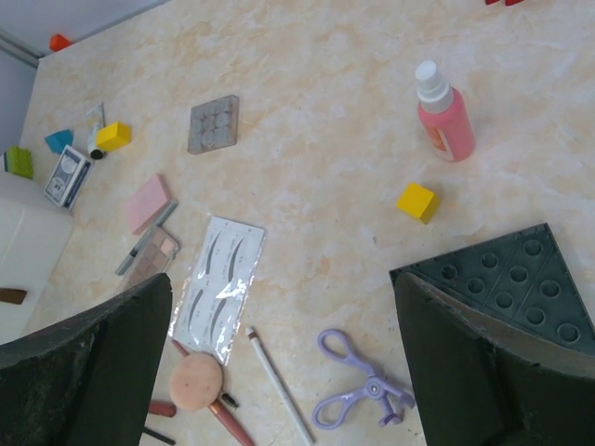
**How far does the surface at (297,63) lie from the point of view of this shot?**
Approx. 47.8 cm.

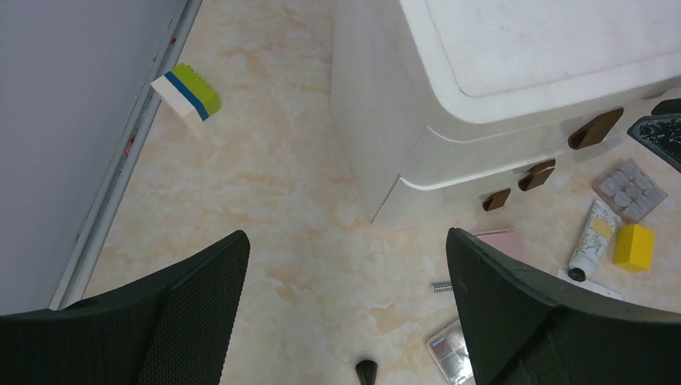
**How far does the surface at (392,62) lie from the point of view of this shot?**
Approx. 22.9 cm.

